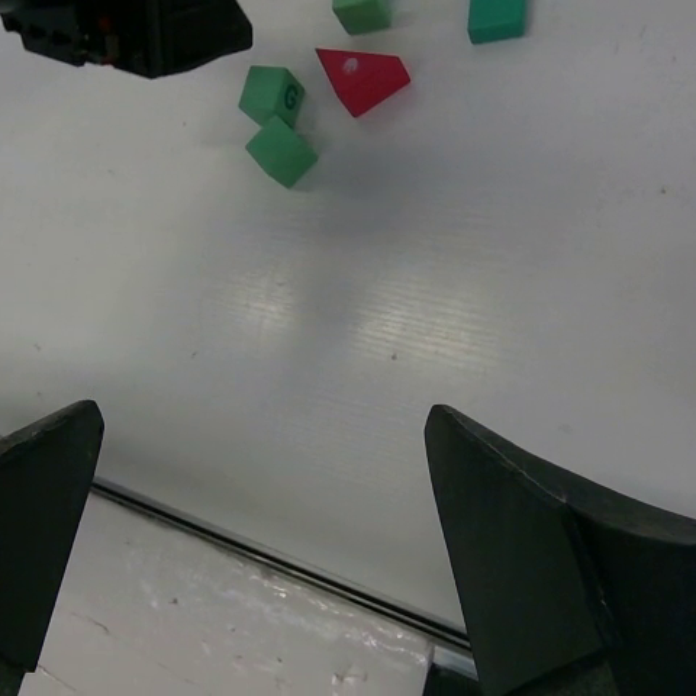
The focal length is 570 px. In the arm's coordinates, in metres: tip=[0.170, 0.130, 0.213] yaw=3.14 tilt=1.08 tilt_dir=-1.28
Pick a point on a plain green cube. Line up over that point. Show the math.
Plain green cube: at (280, 151)
Spot straight below the gripper: (443, 419)
Error right in the picture ≈ -0.088 m
Error up in the picture ≈ 0.168 m
Picture right, in the arm's axes = (cos(yaw), sin(yaw)) = (cos(3.14), sin(3.14)) = (-1.000, 0.002)
Picture up, in the arm's axes = (-sin(yaw), cos(yaw)) = (-0.002, -1.000)
Move = error right × picture right + error up × picture up = -0.088 × (-1.000, 0.002) + 0.168 × (-0.002, -1.000) = (0.088, -0.168) m
New position = tip + move = (0.170, 0.130) + (0.088, -0.168) = (0.258, -0.038) m
Length of the move = √(0.088² + (-0.168)²) = 0.190 m
Lined up before the move (within 0.02 m)? 0.190 ≥ 0.02, so no
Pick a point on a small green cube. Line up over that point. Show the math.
Small green cube: at (496, 22)
Spot straight below the gripper: (443, 419)
Error right in the picture ≈ 0.043 m
Error up in the picture ≈ 0.222 m
Picture right, in the arm's axes = (cos(yaw), sin(yaw)) = (cos(3.14), sin(3.14)) = (-1.000, 0.002)
Picture up, in the arm's axes = (-sin(yaw), cos(yaw)) = (-0.002, -1.000)
Move = error right × picture right + error up × picture up = 0.043 × (-1.000, 0.002) + 0.222 × (-0.002, -1.000) = (-0.043, -0.222) m
New position = tip + move = (0.170, 0.130) + (-0.043, -0.222) = (0.127, -0.092) m
Length of the move = √((-0.043)² + (-0.222)²) = 0.226 m
Lined up before the move (within 0.02 m)? 0.226 ≥ 0.02, so no
